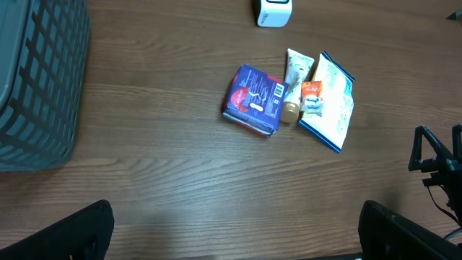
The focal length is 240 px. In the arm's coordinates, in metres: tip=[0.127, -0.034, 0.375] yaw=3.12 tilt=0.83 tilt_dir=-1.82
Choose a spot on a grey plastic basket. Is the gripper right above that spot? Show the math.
Grey plastic basket: pixel (40, 97)
Where the gripper would land: (180, 213)
Error right in the image ~ -0.191 m
Error up in the image ~ 0.132 m
Image right, in the arm's axes = (cos(yaw), sin(yaw)) = (cos(3.12), sin(3.12)) = (-1.000, 0.022)
Image up, in the arm's axes = (-sin(yaw), cos(yaw)) = (-0.022, -1.000)
Move = error right * image right + error up * image up = -0.191 * (-1.000, 0.022) + 0.132 * (-0.022, -1.000) = (0.188, -0.136) m
Goal = tip + move = (0.127, -0.034) + (0.188, -0.136) = (0.315, -0.170) m
Distance to move = sqrt(0.188**2 + (-0.136)**2) = 0.232 m
Lined up (within 0.02 m)? 0.232 >= 0.02, so no
